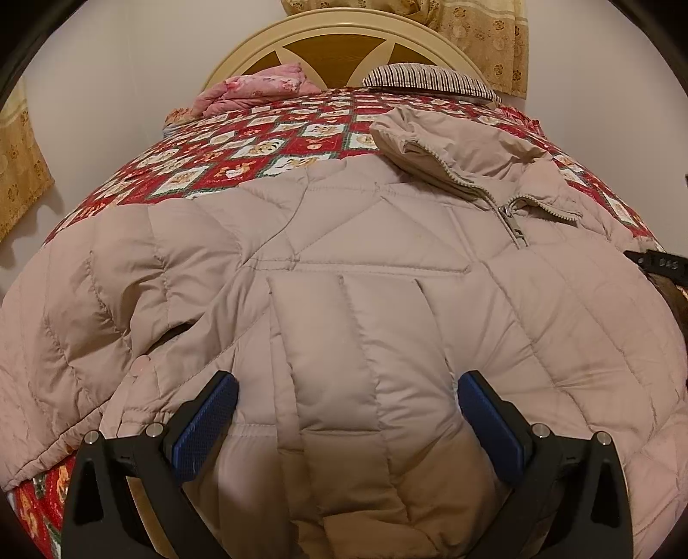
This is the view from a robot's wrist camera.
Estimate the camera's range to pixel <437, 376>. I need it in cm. About 9 centimetres.
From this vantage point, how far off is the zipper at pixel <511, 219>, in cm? The camera is 18 centimetres from the zipper at pixel <511, 219>.
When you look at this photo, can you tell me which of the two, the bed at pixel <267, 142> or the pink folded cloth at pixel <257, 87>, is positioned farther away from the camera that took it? The pink folded cloth is the more distant one.
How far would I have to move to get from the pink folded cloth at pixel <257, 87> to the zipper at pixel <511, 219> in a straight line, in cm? ~115 centimetres
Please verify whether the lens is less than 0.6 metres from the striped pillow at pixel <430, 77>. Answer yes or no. No.
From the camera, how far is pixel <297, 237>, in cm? Somewhere near 15 centimetres.
